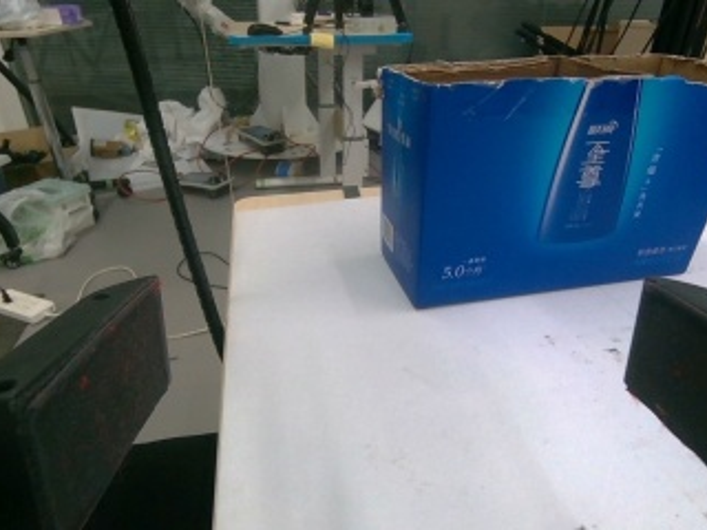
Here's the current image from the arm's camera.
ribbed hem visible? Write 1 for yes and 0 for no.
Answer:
0
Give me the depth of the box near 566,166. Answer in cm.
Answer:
34.6 centimeters
